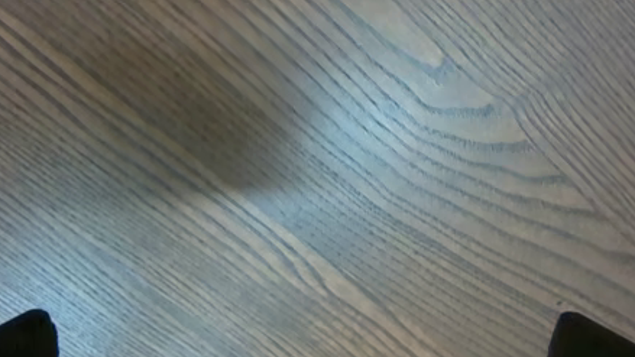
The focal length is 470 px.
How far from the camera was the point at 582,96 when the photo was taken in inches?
10.32

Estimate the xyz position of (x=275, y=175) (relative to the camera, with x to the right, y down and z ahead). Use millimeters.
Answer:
(-22, -2, 244)

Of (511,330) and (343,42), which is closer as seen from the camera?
(343,42)

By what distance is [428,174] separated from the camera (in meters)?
0.258

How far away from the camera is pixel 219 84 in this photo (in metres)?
0.228

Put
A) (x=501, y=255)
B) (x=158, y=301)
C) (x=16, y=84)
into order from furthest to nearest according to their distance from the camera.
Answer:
(x=501, y=255) > (x=158, y=301) > (x=16, y=84)

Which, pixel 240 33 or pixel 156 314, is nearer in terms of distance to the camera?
pixel 240 33

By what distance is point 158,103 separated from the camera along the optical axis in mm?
226

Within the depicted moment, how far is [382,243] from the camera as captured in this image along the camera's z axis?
0.264 metres

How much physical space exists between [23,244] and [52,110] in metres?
0.071

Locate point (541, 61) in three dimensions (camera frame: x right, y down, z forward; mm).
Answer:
(119, -62, 253)

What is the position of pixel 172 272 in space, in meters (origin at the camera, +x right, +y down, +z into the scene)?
(-0.077, 0.050, 0.248)

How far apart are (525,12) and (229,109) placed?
0.161 metres

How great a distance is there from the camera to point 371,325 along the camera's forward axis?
27.5cm

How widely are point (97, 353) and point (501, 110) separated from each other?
0.841 ft

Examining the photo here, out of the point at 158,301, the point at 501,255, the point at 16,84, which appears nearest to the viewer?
the point at 16,84

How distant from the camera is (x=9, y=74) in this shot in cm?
21.1

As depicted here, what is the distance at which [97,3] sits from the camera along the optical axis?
211 millimetres

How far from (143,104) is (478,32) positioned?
0.567 ft

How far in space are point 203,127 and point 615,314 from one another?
0.276m

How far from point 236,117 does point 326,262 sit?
9.3cm

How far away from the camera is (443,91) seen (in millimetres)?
249

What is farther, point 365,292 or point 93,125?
point 365,292
